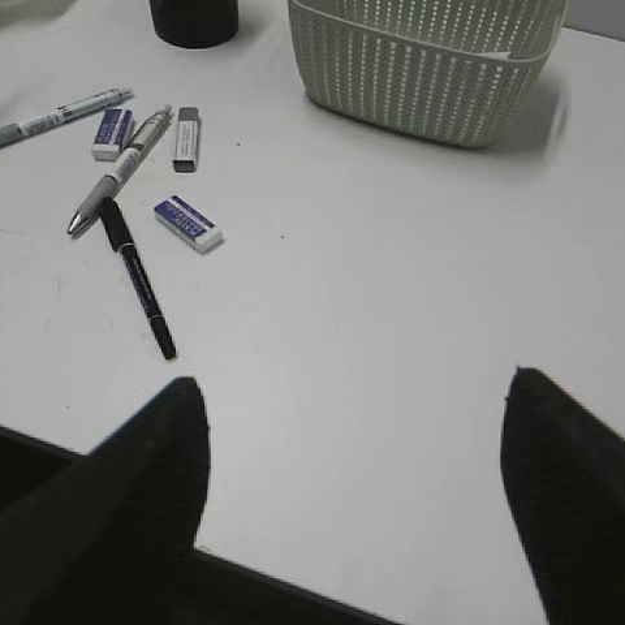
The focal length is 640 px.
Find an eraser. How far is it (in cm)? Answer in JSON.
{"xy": [188, 222], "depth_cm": 42.7}
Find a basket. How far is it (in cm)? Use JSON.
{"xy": [422, 67], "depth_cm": 45.6}
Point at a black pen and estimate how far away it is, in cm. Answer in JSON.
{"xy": [139, 288], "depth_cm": 39.5}
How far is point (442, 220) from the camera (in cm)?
46.1
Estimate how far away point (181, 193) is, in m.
0.459
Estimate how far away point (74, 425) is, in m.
0.347
